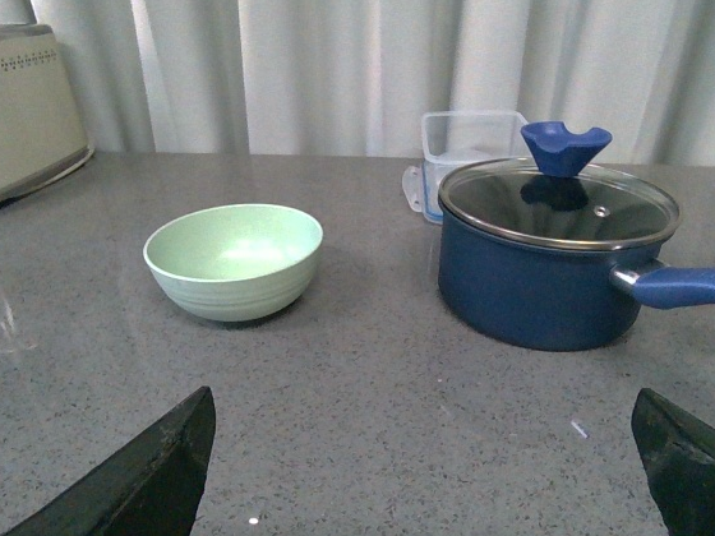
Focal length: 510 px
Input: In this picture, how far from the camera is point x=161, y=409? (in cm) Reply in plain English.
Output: From where the picture was taken, point x=161, y=409 is about 31.3 centimeters away.
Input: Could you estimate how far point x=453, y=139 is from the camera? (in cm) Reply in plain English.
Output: The distance between the lens and point x=453, y=139 is 75.0 centimeters.
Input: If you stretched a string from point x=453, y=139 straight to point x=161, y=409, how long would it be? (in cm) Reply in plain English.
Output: The distance from point x=453, y=139 to point x=161, y=409 is 58.0 centimeters.
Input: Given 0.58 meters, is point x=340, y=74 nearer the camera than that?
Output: no
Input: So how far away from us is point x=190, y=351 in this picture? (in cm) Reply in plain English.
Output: From where the picture was taken, point x=190, y=351 is about 36.3 centimeters away.
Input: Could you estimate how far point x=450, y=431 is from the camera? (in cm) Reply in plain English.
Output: Measured from the camera, point x=450, y=431 is 29.2 centimeters away.
